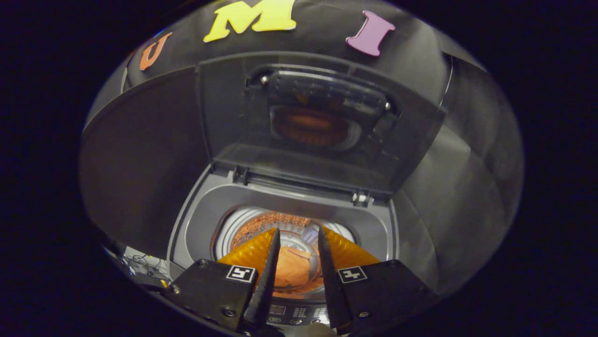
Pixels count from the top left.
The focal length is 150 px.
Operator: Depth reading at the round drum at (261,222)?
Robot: roughly 267 millimeters
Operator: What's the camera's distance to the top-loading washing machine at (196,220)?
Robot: roughly 188 millimeters
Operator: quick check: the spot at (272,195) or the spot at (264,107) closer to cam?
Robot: the spot at (264,107)
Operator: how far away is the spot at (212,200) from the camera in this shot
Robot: roughly 236 millimeters
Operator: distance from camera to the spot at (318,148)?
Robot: roughly 218 millimeters
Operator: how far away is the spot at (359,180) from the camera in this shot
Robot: roughly 239 millimeters
